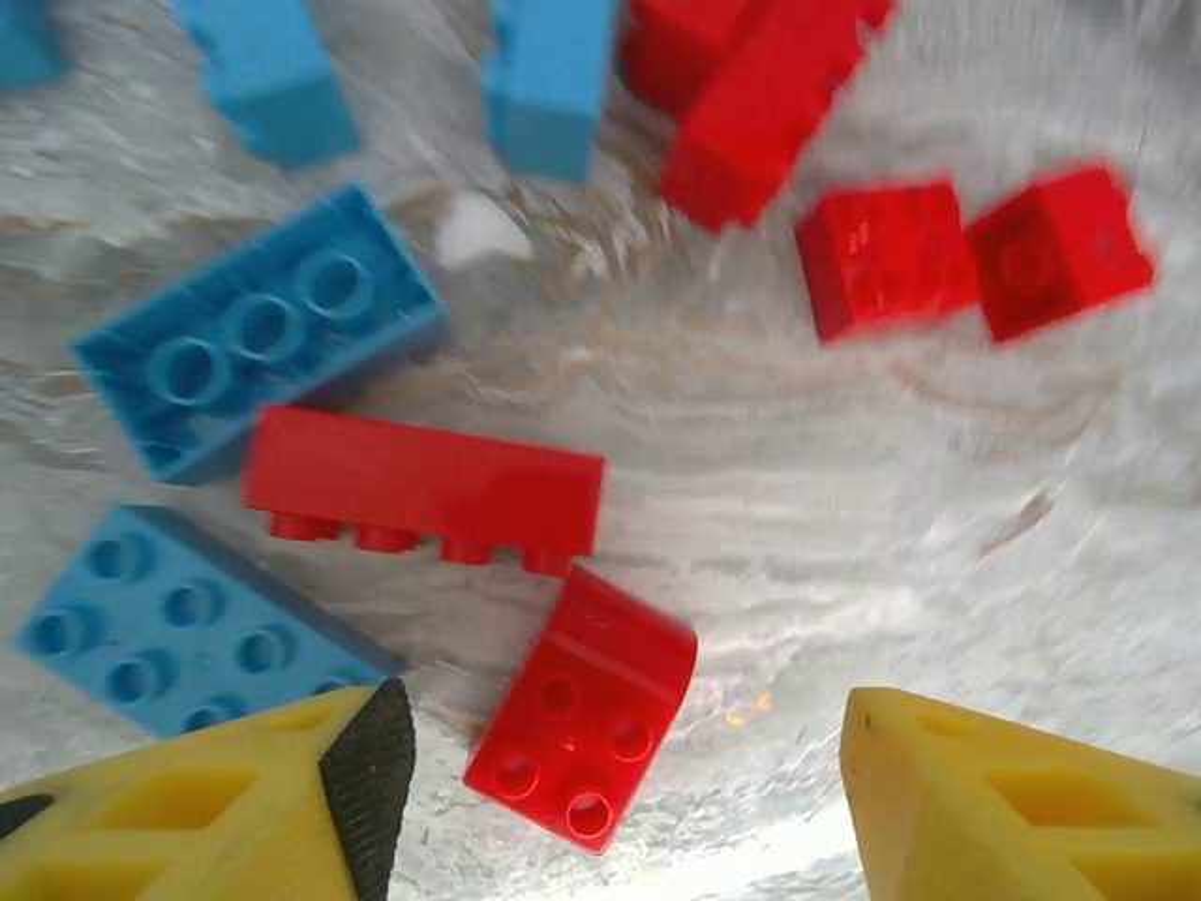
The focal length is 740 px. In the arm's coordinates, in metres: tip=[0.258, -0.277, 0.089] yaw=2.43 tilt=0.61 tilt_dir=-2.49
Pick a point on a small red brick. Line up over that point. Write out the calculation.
Small red brick: pixel (582, 733)
Where the gripper would land: (583, 669)
Error right in the picture ≈ 0.000 m
Error up in the picture ≈ -0.012 m
Picture right, in the arm's axes = (cos(yaw), sin(yaw)) = (cos(2.43), sin(2.43)) = (-0.757, 0.653)
Picture up, in the arm's axes = (-sin(yaw), cos(yaw)) = (-0.653, -0.757)
Move = error right × picture right + error up × picture up = 0.000 × (-0.757, 0.653) + (-0.012) × (-0.653, -0.757) = (0.008, 0.009) m
New position = tip + move = (0.258, -0.277) + (0.008, 0.009) = (0.266, -0.268) m
Distance to move = √(0.008² + 0.009²) = 0.012 m
Lined up already (within 0.02 m)? 0.012 < 0.02, so yes
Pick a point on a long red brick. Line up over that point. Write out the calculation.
Long red brick: pixel (421, 492)
Where the gripper would land: (583, 669)
Error right in the picture ≈ -0.030 m
Error up in the picture ≈ 0.033 m
Picture right, in the arm's axes = (cos(yaw), sin(yaw)) = (cos(2.43), sin(2.43)) = (-0.757, 0.653)
Picture up, in the arm's axes = (-sin(yaw), cos(yaw)) = (-0.653, -0.757)
Move = error right × picture right + error up × picture up = -0.030 × (-0.757, 0.653) + 0.033 × (-0.653, -0.757) = (0.001, -0.045) m
New position = tip + move = (0.258, -0.277) + (0.001, -0.045) = (0.259, -0.322) m
Distance to move = √(0.001² + (-0.045)²) = 0.045 m
Lined up already (within 0.02 m)? 0.045 ≥ 0.02, so no
